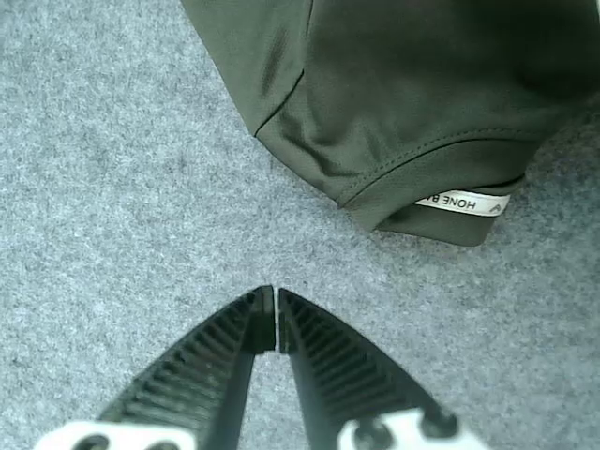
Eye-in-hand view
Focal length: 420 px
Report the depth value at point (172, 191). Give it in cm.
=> Close to 23.9cm.
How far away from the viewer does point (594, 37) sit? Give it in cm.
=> It's roughly 12.4cm from the lens.
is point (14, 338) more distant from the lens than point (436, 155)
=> Yes.
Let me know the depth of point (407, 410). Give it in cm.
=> Looks like 8.2cm.
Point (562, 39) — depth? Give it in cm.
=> The camera is 13.3cm from point (562, 39).
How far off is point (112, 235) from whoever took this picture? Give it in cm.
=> Depth: 25.3cm.
